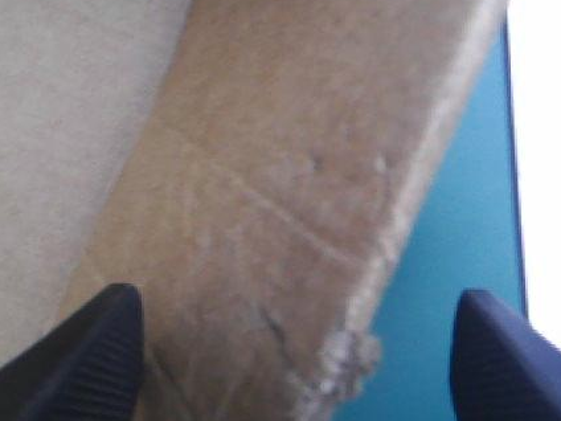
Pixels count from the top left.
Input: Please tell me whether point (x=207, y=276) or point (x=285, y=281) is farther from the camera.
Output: point (x=207, y=276)
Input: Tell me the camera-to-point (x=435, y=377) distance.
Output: 21.8 cm
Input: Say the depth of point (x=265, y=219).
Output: 11.7 cm
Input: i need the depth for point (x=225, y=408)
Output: 10.9 cm
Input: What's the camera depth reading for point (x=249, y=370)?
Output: 10.7 cm
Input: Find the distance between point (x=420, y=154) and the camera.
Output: 9.0 cm
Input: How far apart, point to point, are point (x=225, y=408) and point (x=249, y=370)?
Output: 0.8 cm
